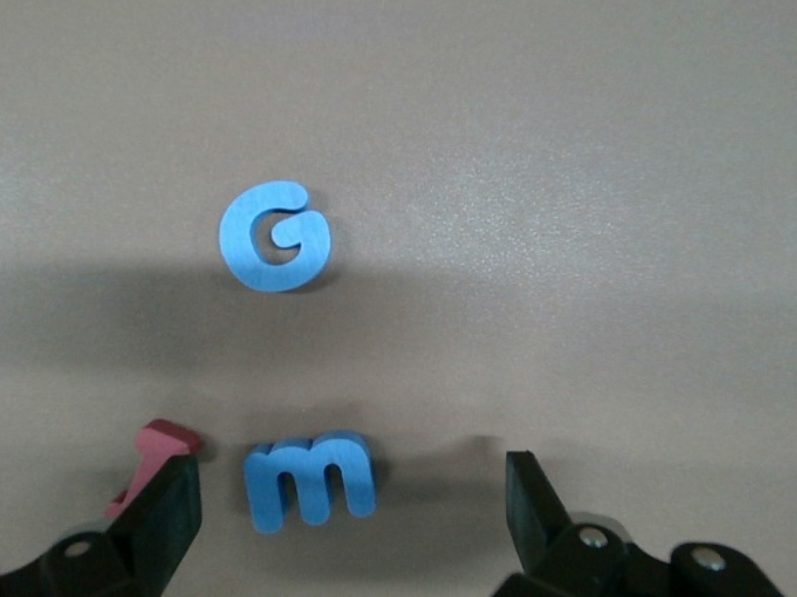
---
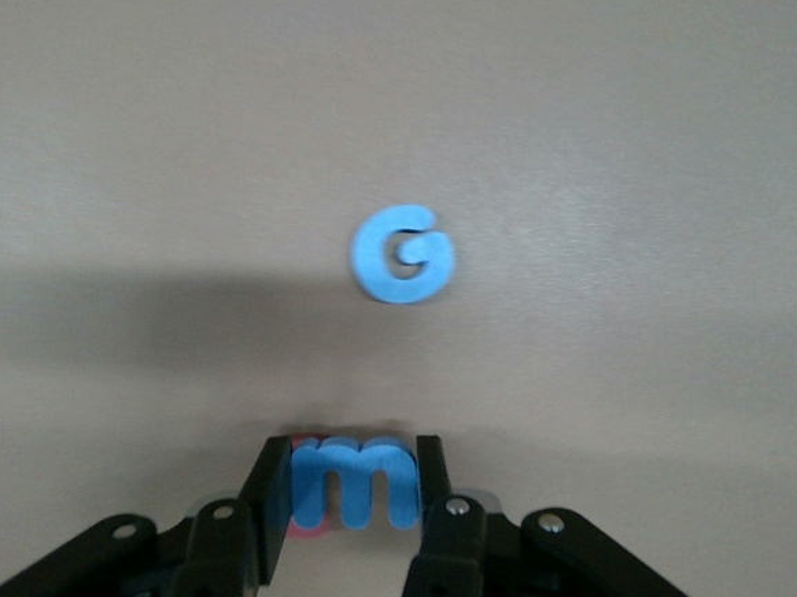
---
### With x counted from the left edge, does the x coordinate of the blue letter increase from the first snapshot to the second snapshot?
yes

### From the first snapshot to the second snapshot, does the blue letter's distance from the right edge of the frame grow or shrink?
shrink

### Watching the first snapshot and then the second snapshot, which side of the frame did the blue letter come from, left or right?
left

